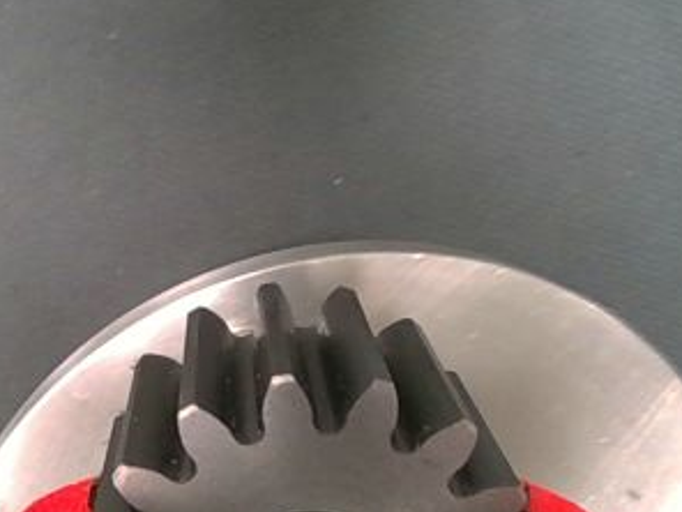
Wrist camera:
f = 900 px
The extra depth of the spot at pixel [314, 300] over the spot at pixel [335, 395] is 2.0 inches.
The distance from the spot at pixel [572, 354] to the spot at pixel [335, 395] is 2.8 inches.
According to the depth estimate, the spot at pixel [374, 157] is 5.5 inches from the camera.
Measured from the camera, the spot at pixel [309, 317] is 5.3 inches away.
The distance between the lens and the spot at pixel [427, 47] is 5.4 inches.
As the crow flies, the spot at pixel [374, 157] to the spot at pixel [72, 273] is 1.9 inches.
